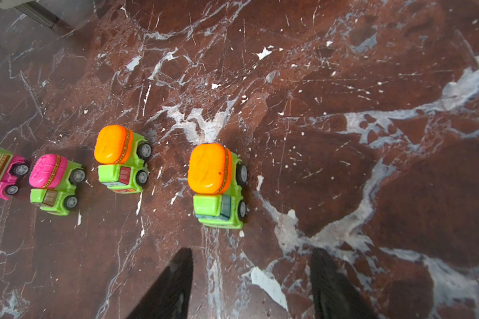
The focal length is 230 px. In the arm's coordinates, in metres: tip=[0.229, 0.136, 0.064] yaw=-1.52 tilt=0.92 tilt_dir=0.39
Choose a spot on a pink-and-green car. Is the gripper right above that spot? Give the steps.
Pink-and-green car: pixel (57, 173)
Going straight down, the gripper lands at: (282, 247)
Offset right in the picture ~ -0.202 m
Offset up in the picture ~ 0.055 m
Picture right, in the arm's axes = (cos(yaw), sin(yaw)) = (cos(-1.52), sin(-1.52)) = (0.051, -0.999)
Picture up, in the arm's axes = (-sin(yaw), cos(yaw)) = (0.999, 0.051)
Move = offset right * picture right + offset up * picture up = -0.202 * (0.051, -0.999) + 0.055 * (0.999, 0.051) = (0.045, 0.205) m
Goal = tip + move = (0.229, 0.136) + (0.045, 0.205) = (0.274, 0.341) m
Distance to move = sqrt(0.045**2 + 0.205**2) = 0.210 m
Lined up (within 0.02 m)? 0.210 >= 0.02, so no
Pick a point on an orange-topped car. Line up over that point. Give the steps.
Orange-topped car: pixel (217, 175)
Going straight down, the gripper lands at: (282, 247)
Offset right in the picture ~ -0.027 m
Offset up in the picture ~ 0.038 m
Picture right, in the arm's axes = (cos(yaw), sin(yaw)) = (cos(-1.52), sin(-1.52)) = (0.051, -0.999)
Picture up, in the arm's axes = (-sin(yaw), cos(yaw)) = (0.999, 0.051)
Move = offset right * picture right + offset up * picture up = -0.027 * (0.051, -0.999) + 0.038 * (0.999, 0.051) = (0.037, 0.029) m
Goal = tip + move = (0.229, 0.136) + (0.037, 0.029) = (0.266, 0.165) m
Distance to move = sqrt(0.037**2 + 0.029**2) = 0.047 m
Lined up to begin with (within 0.02 m)? 0.047 >= 0.02, so no
